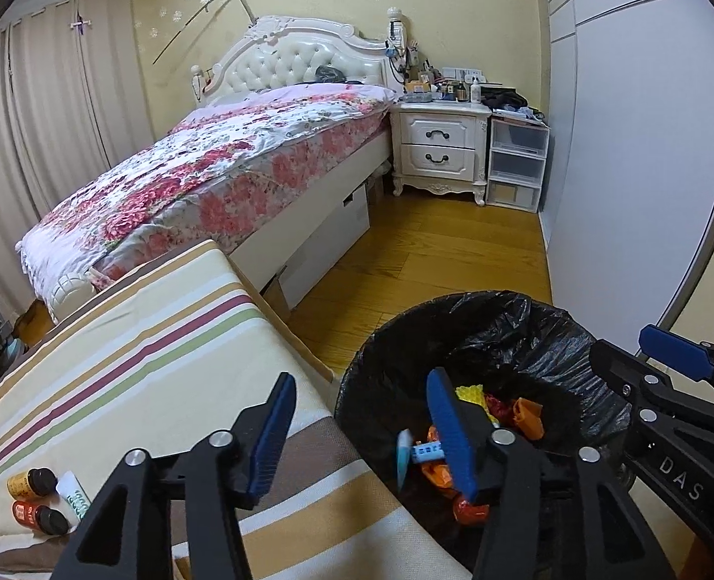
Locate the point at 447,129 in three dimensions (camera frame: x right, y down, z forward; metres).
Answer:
(0.465, -0.838, 1.391)

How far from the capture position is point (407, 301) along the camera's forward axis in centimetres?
111.1

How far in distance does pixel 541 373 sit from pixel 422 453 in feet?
0.47

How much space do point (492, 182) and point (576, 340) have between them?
1531 millimetres

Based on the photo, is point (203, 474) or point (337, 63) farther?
point (337, 63)

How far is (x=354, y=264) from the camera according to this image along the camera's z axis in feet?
4.31

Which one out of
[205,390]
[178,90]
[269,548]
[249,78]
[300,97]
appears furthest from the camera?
[178,90]

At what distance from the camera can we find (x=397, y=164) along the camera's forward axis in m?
1.62

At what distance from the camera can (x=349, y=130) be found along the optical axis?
1135 mm

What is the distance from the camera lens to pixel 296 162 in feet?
2.89

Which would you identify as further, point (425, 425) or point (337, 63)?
point (337, 63)

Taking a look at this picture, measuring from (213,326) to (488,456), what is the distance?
0.661 feet

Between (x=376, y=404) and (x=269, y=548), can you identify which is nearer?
(x=269, y=548)

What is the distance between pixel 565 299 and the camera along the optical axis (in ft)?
2.75

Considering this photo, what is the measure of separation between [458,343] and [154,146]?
218.1 cm

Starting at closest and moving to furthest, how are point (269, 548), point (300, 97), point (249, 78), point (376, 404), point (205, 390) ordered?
point (269, 548)
point (205, 390)
point (376, 404)
point (300, 97)
point (249, 78)

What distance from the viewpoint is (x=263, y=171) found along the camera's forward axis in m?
0.76

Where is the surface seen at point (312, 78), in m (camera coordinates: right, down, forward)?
(-0.308, -1.457, 1.724)

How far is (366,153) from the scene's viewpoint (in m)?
1.35

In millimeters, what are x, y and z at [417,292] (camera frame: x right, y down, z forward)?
(227, 9, 1141)

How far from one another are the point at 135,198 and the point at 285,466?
27.19 inches

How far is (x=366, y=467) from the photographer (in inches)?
5.10

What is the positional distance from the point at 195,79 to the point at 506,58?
99.47 inches
